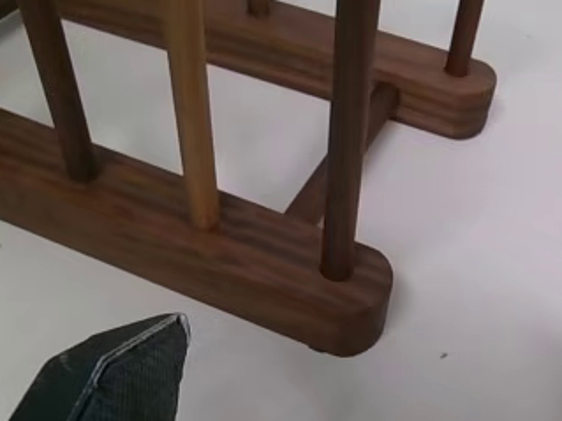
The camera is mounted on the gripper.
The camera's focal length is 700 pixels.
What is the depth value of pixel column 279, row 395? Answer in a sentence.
I'd estimate 16.5 cm.
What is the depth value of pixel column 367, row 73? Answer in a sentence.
I'd estimate 13.5 cm.
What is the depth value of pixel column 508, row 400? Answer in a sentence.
I'd estimate 15.9 cm.
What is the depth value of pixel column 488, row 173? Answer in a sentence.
I'd estimate 22.7 cm.
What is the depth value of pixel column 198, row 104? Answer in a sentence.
I'd estimate 15.6 cm.
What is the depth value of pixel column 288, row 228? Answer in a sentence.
I'd estimate 18.1 cm.
